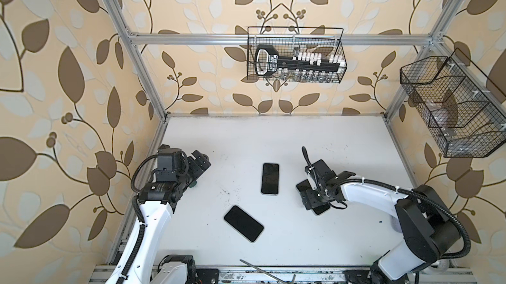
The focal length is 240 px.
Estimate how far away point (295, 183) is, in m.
0.972
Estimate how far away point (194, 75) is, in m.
1.089
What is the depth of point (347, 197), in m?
0.644
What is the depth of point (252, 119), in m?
1.222
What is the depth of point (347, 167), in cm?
104.3
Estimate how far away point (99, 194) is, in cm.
80.1
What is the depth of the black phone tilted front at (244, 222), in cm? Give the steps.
True size ≈ 14.2 cm
Opposite edges: (228, 210), (259, 235)
Size in the image = sqrt((259 - 228)^2 + (235 - 210)^2) = 40 px
Distance from the camera = focal length * true size / size in the image = 240 * 14.2 / 40 = 85.2 cm
